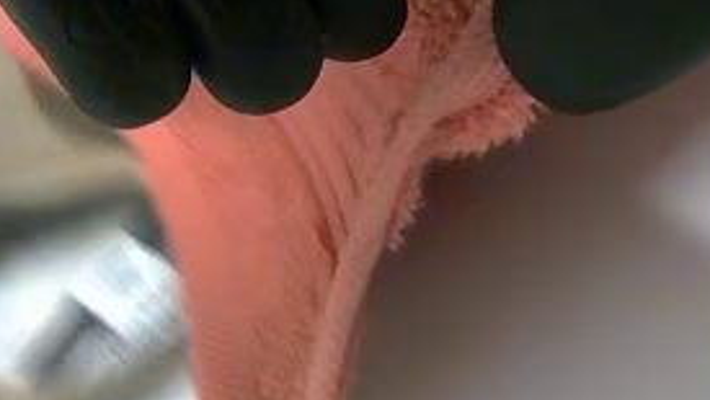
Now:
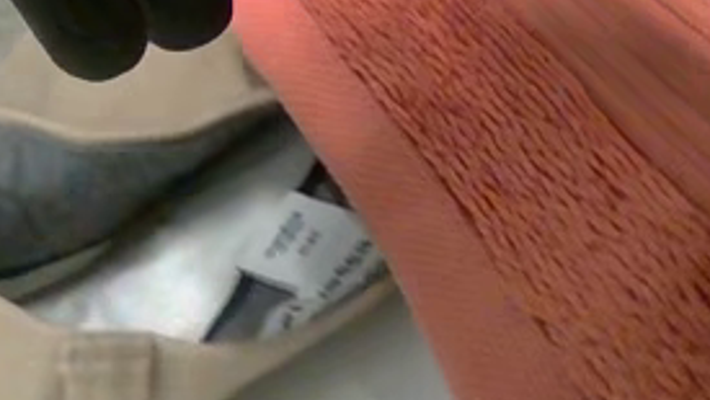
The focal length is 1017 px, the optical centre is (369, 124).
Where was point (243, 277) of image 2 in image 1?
[73, 301]
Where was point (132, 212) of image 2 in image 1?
out of view
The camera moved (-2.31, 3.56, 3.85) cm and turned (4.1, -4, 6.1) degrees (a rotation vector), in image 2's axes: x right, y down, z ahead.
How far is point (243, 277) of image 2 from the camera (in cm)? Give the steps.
Match in image 1: (73, 301)
Lens distortion: small
Without the rotation = (73, 301) rotated by (-4.1, 4, -6.1) degrees = (169, 400)
Shift in y = 400 - 277 = 123 px
Pixels from centre = 400 - 124 = 276 px
Depth = (focal length * move down - pixels from centre * move ahead) / shift = (1017 * 3.56 - 276 * 3.85) / 123 = (3620.52 - 1062.6) / 123 = 2557.92 / 123 = 20.8 cm
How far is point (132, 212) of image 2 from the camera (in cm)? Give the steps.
Match in image 1: out of view, so can't triangulate
Depth by eye ~ 23.3 cm
